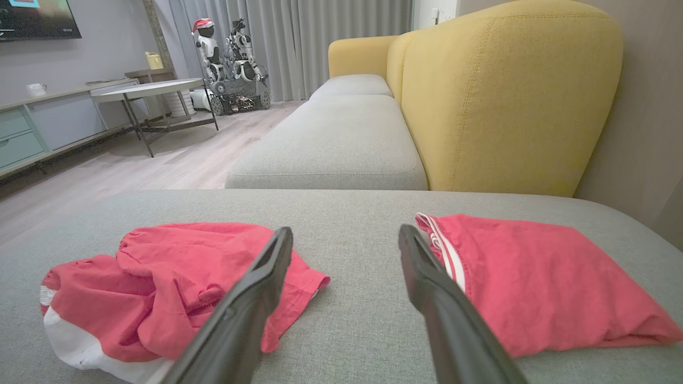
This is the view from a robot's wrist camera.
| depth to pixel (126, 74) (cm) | 246 |
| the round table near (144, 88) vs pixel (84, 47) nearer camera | round table near (144, 88) |
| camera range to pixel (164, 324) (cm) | 21 |
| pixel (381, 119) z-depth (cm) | 100 |
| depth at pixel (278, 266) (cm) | 9 |
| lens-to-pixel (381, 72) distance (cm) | 259 |
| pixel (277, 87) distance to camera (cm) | 359 |
